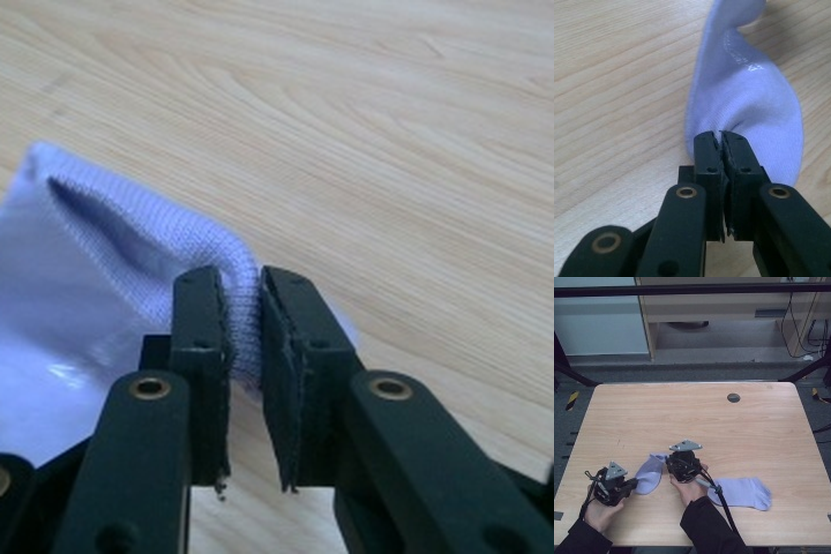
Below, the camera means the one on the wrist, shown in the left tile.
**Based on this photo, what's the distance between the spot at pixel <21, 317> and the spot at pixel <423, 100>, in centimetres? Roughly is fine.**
Around 19 centimetres, point to point.

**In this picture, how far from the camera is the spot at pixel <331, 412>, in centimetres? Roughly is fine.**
I'd say 8 centimetres.

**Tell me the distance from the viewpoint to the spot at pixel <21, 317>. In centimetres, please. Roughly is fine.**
The camera is 15 centimetres from the spot at pixel <21, 317>.

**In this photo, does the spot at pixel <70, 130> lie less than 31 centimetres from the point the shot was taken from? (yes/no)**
Yes.

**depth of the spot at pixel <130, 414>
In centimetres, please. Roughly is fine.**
It's about 6 centimetres away.

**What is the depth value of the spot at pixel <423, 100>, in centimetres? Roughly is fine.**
23 centimetres.

